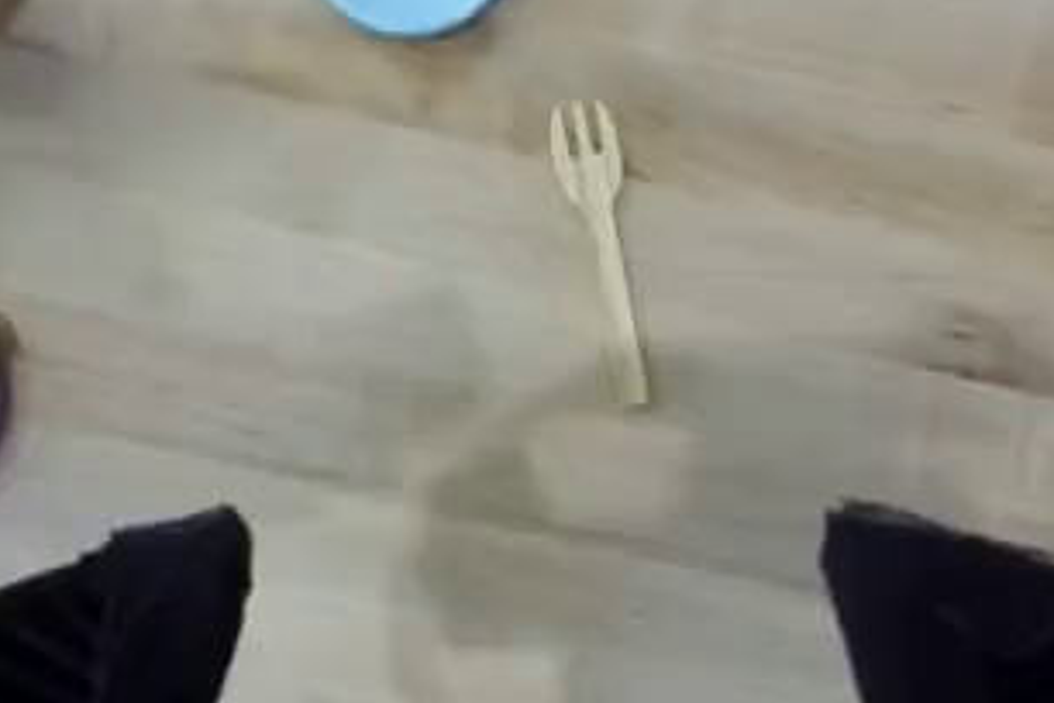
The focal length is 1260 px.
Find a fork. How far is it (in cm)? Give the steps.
Location: (587, 156)
Opposite edges: (578, 106), (628, 405)
Size in the image = √((628 - 578)² + (405 - 106)²) = 303 px
Physical size ≈ 11.1 cm
Depth = focal length × physical size / size in the image = 1260 × 11.1 / 303 = 46.2 cm
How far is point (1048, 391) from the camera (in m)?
0.47
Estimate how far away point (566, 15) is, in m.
0.47
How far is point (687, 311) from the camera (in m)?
0.47
